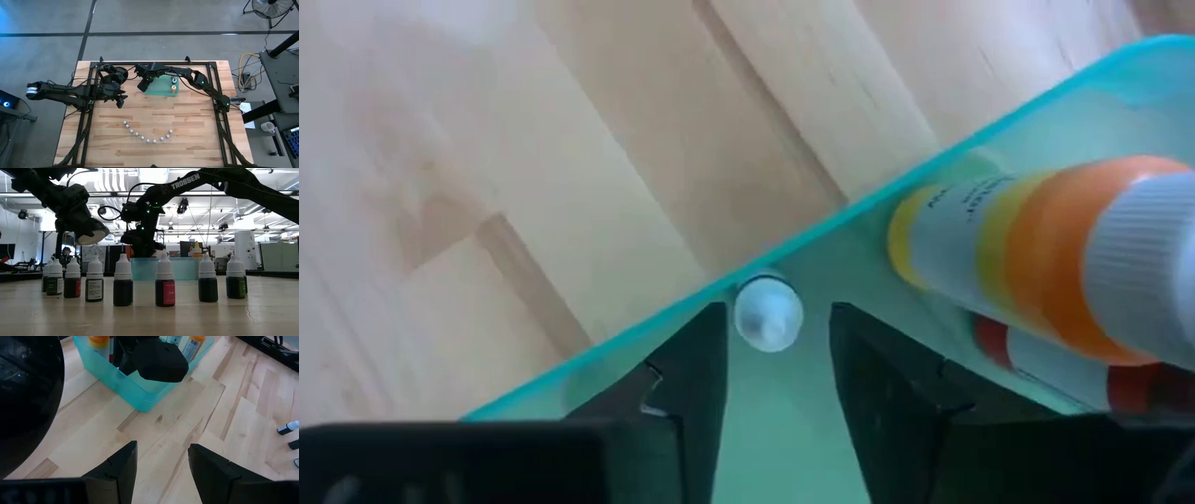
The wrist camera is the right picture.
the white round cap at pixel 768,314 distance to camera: 10.8 cm
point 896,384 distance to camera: 7.5 cm
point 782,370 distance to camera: 15.3 cm
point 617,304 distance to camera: 15.0 cm
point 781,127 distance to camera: 14.8 cm
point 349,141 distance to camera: 14.5 cm
